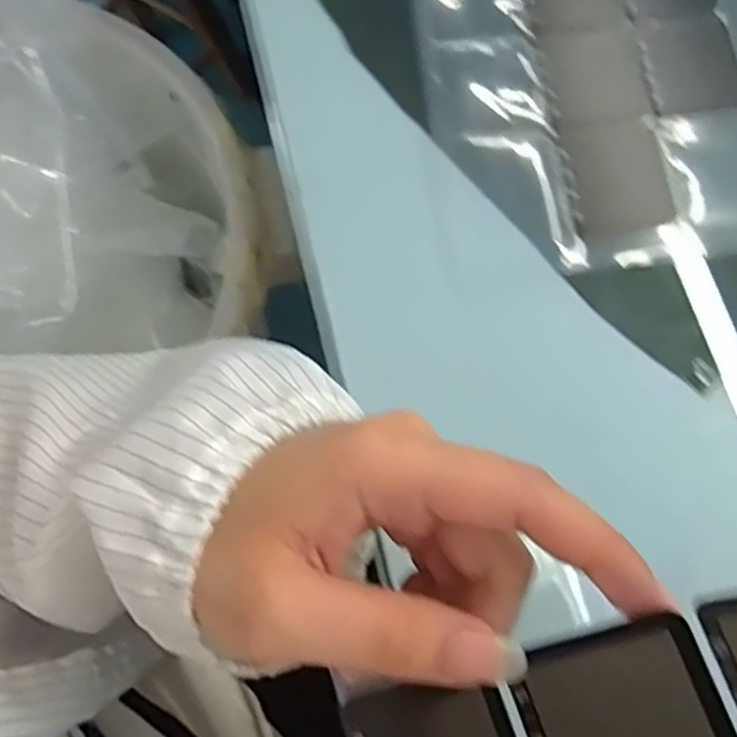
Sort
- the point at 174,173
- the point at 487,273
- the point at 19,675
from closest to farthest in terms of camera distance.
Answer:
the point at 19,675 < the point at 487,273 < the point at 174,173

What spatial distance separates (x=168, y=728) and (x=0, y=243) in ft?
1.40

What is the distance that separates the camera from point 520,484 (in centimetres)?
17.5

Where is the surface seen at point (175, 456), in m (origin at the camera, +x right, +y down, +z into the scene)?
(-0.053, 0.024, 0.202)

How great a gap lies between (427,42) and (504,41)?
39mm

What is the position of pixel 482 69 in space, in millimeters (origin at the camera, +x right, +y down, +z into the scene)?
(57, -151, 349)

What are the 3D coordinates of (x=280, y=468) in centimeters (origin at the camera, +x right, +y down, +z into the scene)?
(-2.4, 2.7, 19.8)

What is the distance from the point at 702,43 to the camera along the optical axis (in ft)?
1.15

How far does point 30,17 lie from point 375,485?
0.57 metres

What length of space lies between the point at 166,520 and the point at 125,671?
0.566ft

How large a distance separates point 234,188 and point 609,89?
0.32 metres

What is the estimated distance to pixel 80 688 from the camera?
282 mm

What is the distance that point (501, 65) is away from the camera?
0.35 meters

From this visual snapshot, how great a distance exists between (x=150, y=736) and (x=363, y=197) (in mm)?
271

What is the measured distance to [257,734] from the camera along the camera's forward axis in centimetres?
38.0

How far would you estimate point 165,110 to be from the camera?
623 millimetres

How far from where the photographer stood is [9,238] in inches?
23.95

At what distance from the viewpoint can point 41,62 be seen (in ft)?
1.93

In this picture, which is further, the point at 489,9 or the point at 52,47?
the point at 52,47

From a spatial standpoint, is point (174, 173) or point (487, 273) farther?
point (174, 173)

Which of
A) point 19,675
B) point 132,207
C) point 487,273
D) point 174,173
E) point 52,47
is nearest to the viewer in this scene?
point 19,675

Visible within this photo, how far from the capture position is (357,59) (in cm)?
36.7

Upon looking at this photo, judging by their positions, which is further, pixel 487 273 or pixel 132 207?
pixel 132 207
